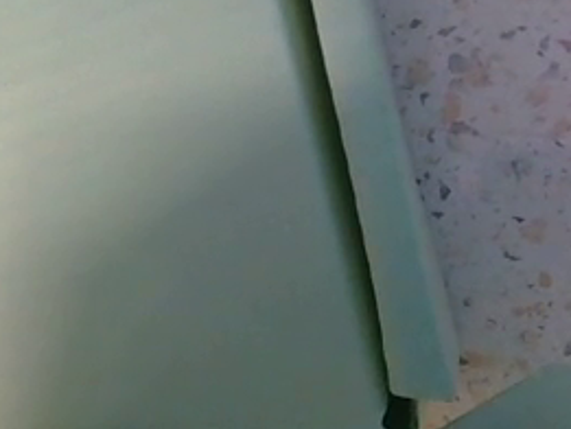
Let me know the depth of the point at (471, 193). About 0.122 m
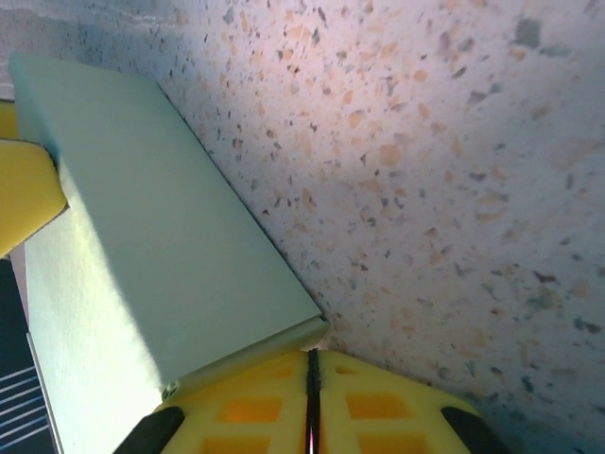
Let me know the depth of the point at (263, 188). About 0.097 m
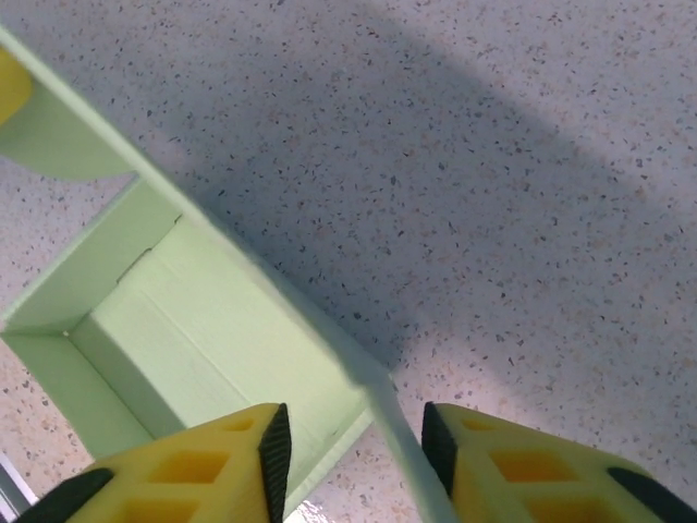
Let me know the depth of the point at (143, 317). About 0.228 m
